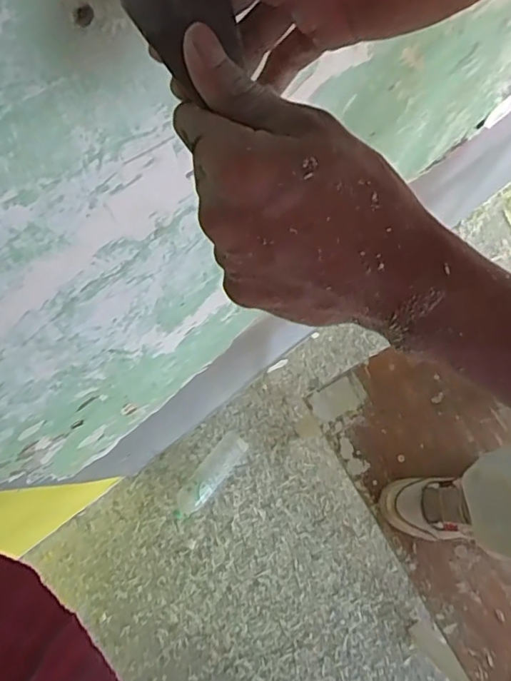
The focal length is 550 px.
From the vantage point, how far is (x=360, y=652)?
177.6 cm

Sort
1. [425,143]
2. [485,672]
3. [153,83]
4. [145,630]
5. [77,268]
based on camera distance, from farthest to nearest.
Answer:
1. [145,630]
2. [485,672]
3. [425,143]
4. [77,268]
5. [153,83]

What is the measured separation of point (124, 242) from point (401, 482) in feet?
2.474

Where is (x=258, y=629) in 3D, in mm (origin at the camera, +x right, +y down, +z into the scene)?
(10, 939, 1778)

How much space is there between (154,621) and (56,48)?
185.1cm

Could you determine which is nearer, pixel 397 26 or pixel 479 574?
pixel 397 26

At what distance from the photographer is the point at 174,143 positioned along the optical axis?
386 millimetres

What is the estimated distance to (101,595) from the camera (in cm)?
176.9

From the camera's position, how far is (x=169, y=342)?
0.813 m

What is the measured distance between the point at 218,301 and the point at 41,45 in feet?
1.862

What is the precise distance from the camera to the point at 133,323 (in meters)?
0.643

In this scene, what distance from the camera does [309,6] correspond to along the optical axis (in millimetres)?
252

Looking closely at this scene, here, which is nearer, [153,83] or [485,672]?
[153,83]

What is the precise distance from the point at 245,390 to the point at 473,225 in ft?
3.429

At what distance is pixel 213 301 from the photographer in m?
0.788

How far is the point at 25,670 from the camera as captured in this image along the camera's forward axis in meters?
0.551

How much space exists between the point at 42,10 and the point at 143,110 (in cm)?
10.3

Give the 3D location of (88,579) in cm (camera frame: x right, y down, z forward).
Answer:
(-54.4, 77.7, 177.7)

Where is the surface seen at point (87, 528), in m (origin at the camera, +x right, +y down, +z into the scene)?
(-0.555, 0.621, 1.803)

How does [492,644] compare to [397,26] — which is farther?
[492,644]

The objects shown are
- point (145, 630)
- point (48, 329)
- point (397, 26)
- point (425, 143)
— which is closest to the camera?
point (397, 26)

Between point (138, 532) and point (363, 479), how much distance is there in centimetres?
103.2

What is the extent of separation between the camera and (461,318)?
0.218m
